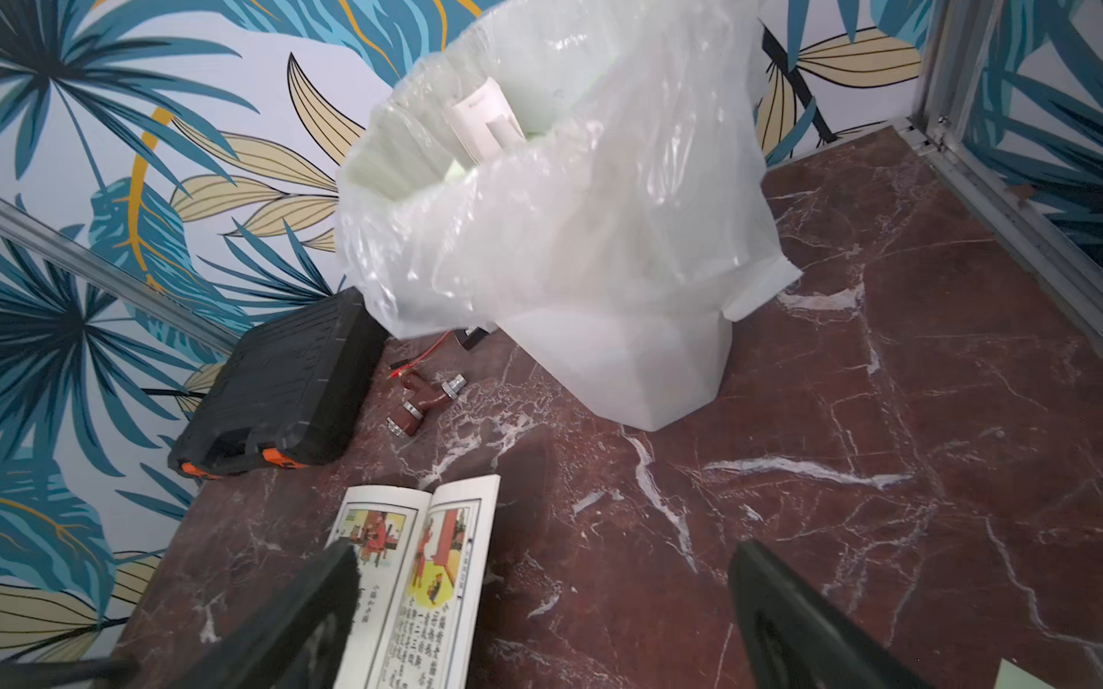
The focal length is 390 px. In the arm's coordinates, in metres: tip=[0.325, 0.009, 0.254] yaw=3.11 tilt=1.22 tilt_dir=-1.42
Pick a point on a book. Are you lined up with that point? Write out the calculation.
Book: pixel (419, 537)
Where the gripper would land, going straight down: (704, 653)
Error right in the image ~ -0.253 m
Error up in the image ~ 0.092 m
Image right, in the arm's axes = (cos(yaw), sin(yaw)) = (cos(3.11), sin(3.11)) = (-1.000, 0.032)
Image up, in the arm's axes = (-sin(yaw), cos(yaw)) = (-0.032, -1.000)
Move = error right * image right + error up * image up = -0.253 * (-1.000, 0.032) + 0.092 * (-0.032, -1.000) = (0.250, -0.100) m
Target = tip + move = (0.325, 0.009) + (0.250, -0.100) = (0.575, -0.091) m
Distance to move = sqrt(0.250**2 + (-0.100)**2) = 0.269 m
Lined up (within 0.02 m)? 0.269 >= 0.02, so no
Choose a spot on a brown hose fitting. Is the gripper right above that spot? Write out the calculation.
Brown hose fitting: pixel (431, 395)
Where the gripper would land, going straight down: (704, 653)
Error right in the image ~ -0.274 m
Error up in the image ~ 0.254 m
Image right, in the arm's axes = (cos(yaw), sin(yaw)) = (cos(3.11), sin(3.11)) = (-1.000, 0.032)
Image up, in the arm's axes = (-sin(yaw), cos(yaw)) = (-0.032, -1.000)
Move = error right * image right + error up * image up = -0.274 * (-1.000, 0.032) + 0.254 * (-0.032, -1.000) = (0.266, -0.263) m
Target = tip + move = (0.325, 0.009) + (0.266, -0.263) = (0.591, -0.254) m
Distance to move = sqrt(0.266**2 + (-0.263)**2) = 0.374 m
Lined up (within 0.02 m)? 0.374 >= 0.02, so no
